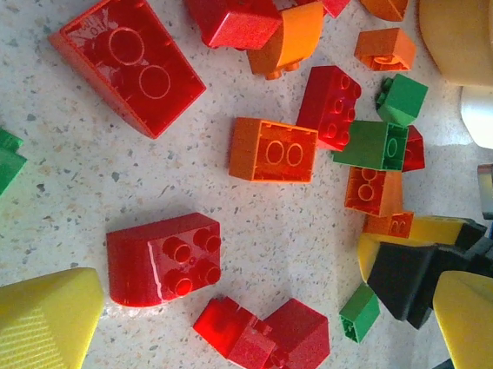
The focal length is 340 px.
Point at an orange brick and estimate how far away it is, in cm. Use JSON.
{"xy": [387, 49], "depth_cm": 23.4}
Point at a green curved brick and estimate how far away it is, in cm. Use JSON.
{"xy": [4, 163], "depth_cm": 10.6}
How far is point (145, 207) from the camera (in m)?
0.16
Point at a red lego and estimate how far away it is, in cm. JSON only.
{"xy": [118, 45], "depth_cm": 11.9}
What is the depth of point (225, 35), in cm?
14.2
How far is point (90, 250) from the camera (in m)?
0.14
